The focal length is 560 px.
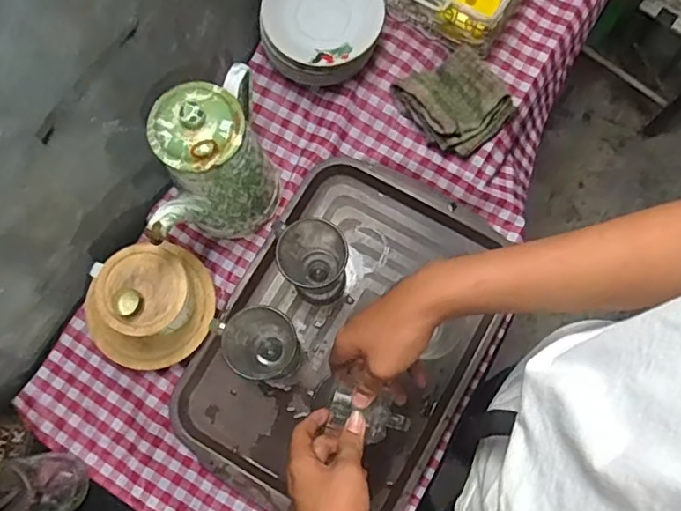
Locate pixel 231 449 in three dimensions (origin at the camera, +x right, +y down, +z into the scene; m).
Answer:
(-0.133, 0.236, 0.665)

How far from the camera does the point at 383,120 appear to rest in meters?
0.747

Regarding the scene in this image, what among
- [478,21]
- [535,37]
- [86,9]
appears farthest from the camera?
[535,37]

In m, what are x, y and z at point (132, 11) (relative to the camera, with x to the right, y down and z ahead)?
(-0.197, -0.231, 0.532)

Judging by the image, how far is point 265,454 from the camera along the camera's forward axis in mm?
667

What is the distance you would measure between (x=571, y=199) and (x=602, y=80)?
369mm

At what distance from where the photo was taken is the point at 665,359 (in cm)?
32.0

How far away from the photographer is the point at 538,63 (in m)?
0.759

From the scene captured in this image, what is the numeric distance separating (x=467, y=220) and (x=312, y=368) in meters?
0.274

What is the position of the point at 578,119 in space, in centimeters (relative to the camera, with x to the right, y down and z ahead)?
(66.3, -37.8, 158.6)

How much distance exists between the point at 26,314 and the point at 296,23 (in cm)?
47.5

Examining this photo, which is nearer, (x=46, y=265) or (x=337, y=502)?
(x=337, y=502)

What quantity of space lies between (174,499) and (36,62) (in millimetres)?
498

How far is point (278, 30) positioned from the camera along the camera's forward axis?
2.248 ft

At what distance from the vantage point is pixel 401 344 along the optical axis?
0.440 meters

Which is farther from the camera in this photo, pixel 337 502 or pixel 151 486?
pixel 151 486

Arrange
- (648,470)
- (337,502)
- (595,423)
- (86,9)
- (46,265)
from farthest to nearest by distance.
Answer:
(46,265)
(86,9)
(337,502)
(595,423)
(648,470)

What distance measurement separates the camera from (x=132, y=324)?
1.954ft

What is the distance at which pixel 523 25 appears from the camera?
76.6cm

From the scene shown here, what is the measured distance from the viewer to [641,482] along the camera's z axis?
0.280 m

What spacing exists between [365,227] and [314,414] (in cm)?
29.1

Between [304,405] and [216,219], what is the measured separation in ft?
0.831

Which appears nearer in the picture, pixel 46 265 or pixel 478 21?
pixel 46 265
